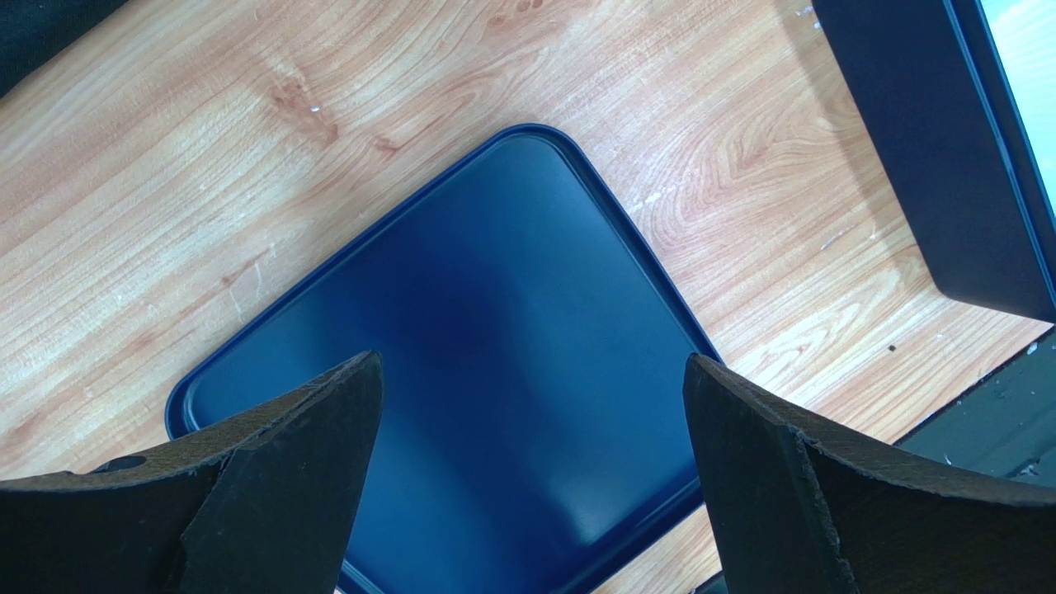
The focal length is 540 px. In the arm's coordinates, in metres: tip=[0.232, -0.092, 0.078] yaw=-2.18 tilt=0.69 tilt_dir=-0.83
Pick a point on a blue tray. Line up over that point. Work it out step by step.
Blue tray: at (500, 285)
Where the gripper would land: (503, 314)
Offset right in the image ≈ -0.001 m
Offset up in the image ≈ 0.012 m
Image right, in the arm's axes = (cos(yaw), sin(yaw)) = (cos(-2.18), sin(-2.18)) = (-0.572, -0.820)
Image up, in the arm's axes = (-sin(yaw), cos(yaw)) = (0.820, -0.572)
Move = offset right × image right + offset up × image up = -0.001 × (-0.572, -0.820) + 0.012 × (0.820, -0.572) = (0.010, -0.006) m
New position = tip + move = (0.232, -0.092) + (0.010, -0.006) = (0.242, -0.098) m
Distance to move = √(0.010² + (-0.006)²) = 0.012 m
Lined up before the move (within 0.02 m)? 0.012 < 0.02, so yes
